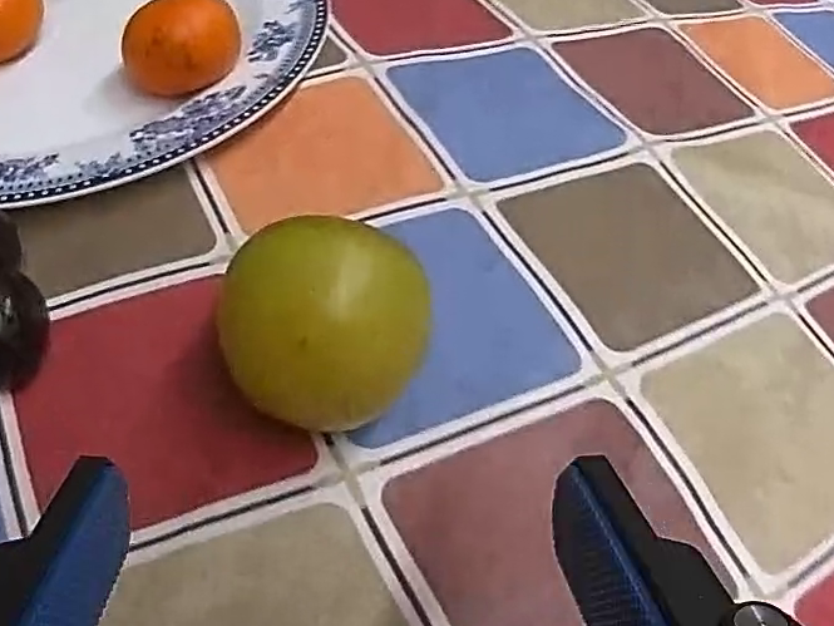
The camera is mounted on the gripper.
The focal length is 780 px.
Q: In this image, is the large green fruit at column 326, row 297 narrower than 6 centimeters? (yes/no)
A: yes
Q: What's the depth of the blue-and-white plate at column 40, row 128 in this frame?
A: ~25.5 centimeters
Q: How far do you reckon the large green fruit at column 326, row 297 is from the blue-and-white plate at column 40, row 128?
A: ~15.0 centimeters
